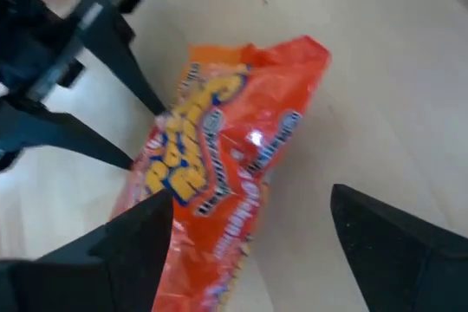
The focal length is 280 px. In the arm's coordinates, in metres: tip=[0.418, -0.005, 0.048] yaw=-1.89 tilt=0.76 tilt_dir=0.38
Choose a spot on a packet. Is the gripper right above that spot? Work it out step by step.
Packet: pixel (223, 165)
Where the gripper would land: (290, 206)
Offset right in the picture ≈ -0.015 m
Offset up in the picture ≈ 0.017 m
Picture right, in the arm's axes = (cos(yaw), sin(yaw)) = (cos(-1.89), sin(-1.89)) = (-0.314, -0.949)
Picture up, in the arm's axes = (-sin(yaw), cos(yaw)) = (0.949, -0.314)
Move = offset right * picture right + offset up * picture up = -0.015 * (-0.314, -0.949) + 0.017 * (0.949, -0.314) = (0.021, 0.009) m
Target = tip + move = (0.418, -0.005) + (0.021, 0.009) = (0.439, 0.004) m
Distance to move = sqrt(0.021^2 + 0.009^2) = 0.023 m
Lined up (within 0.02 m)? 0.023 >= 0.02, so no
